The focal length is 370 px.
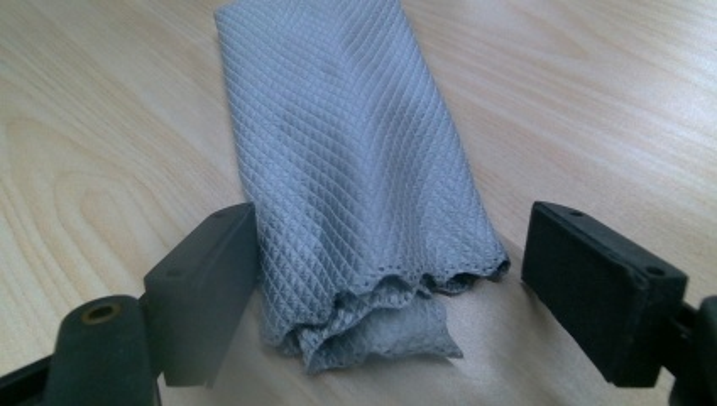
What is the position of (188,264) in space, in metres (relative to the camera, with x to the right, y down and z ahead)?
(-0.029, 0.011, 0.063)

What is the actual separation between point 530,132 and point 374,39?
0.06m

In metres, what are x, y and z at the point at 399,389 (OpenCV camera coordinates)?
(0.010, 0.046, 0.090)

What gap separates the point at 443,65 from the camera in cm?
14.6

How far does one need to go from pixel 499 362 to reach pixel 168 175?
115mm

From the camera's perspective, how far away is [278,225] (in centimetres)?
9.6

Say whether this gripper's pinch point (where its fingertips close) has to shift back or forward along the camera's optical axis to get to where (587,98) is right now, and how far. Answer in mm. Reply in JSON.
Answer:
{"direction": "forward", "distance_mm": 23}

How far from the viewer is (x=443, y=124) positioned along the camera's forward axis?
11.6 centimetres

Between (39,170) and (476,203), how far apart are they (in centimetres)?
14.3

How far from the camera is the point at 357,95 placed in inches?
4.38

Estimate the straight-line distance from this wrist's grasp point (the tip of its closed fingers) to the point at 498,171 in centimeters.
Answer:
4.1

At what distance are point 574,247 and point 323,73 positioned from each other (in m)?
0.09

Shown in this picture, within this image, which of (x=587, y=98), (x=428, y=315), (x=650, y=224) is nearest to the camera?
(x=428, y=315)

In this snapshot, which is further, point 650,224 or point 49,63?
point 49,63

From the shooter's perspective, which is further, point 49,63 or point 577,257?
point 49,63

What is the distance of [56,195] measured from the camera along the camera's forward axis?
11.9cm

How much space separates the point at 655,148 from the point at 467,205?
76 mm

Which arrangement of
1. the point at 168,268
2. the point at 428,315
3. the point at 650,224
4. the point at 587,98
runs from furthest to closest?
1. the point at 587,98
2. the point at 650,224
3. the point at 428,315
4. the point at 168,268

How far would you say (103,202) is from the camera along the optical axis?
117 millimetres

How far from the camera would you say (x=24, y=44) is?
0.510 feet

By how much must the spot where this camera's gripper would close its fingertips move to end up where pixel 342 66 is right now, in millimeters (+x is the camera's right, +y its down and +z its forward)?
(-14, -51, 7)

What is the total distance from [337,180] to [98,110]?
0.340ft

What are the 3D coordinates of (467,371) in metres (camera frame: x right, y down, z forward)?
(0.027, 0.042, 0.092)

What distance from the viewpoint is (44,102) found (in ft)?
0.46

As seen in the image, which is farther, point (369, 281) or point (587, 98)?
point (587, 98)

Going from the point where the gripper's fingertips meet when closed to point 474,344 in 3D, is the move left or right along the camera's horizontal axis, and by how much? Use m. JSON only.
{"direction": "right", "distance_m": 0.021}

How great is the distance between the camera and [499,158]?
123 mm
